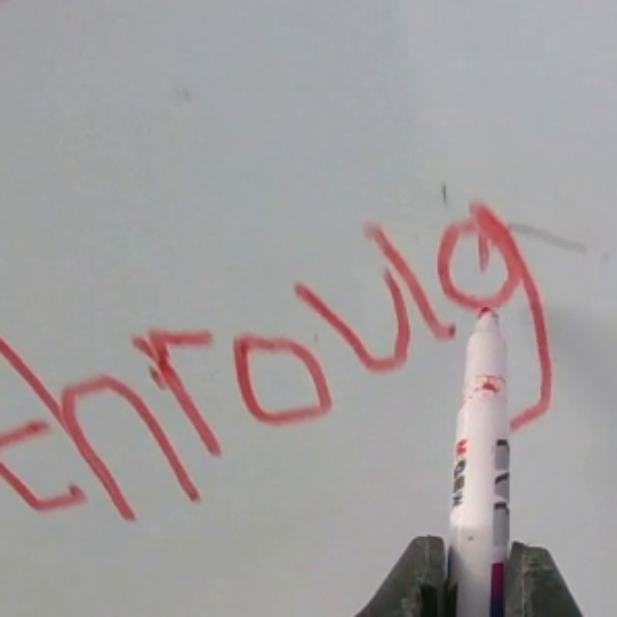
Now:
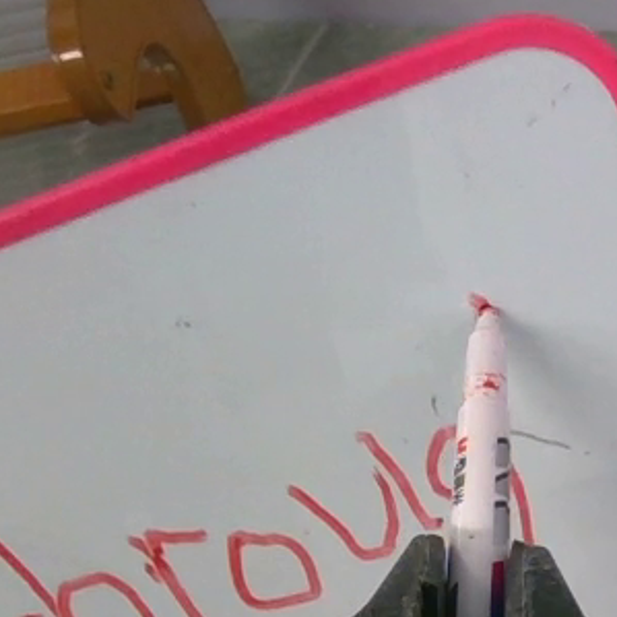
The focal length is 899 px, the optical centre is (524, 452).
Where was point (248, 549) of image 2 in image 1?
[255, 355]
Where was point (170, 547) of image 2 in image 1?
[175, 350]
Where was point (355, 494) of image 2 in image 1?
[365, 297]
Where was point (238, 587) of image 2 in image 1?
[245, 397]
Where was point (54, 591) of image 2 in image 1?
[58, 395]
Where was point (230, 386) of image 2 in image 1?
[232, 167]
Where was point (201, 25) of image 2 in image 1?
out of view
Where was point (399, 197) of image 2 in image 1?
out of view
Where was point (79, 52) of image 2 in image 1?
out of view
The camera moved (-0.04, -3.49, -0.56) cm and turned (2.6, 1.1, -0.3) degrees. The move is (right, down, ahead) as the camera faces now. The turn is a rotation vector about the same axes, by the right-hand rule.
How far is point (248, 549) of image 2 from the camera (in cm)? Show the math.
Match in image 1: (255, 355)
Lens distortion: small
Corrected for the turn = (255, 355) rotated by (-2.6, -1.1, 0.3) degrees = (238, 394)
Shift in y = 394 - 549 = -155 px
Pixels from centre = 394 - 452 = -58 px
Depth = (focal length · move down - pixels from centre · move ahead) / shift = (899 · (-3.49) - (-58) · (-0.56)) / (-155) = (-3137.51 - 32.48) / (-155) = -3169.99 / (-155) = 20.5 cm
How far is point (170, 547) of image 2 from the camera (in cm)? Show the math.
Match in image 1: (175, 350)
Lens distortion: small
Corrected for the turn = (175, 350) rotated by (-2.6, -1.1, 0.3) degrees = (157, 389)
Shift in y = 389 - 547 = -158 px
Pixels from centre = 389 - 452 = -63 px
Depth = (focal length · move down - pixels from centre · move ahead) / shift = (899 · (-3.49) - (-63) · (-0.56)) / (-158) = (-3137.51 - 35.28) / (-158) = -3172.79 / (-158) = 20.1 cm
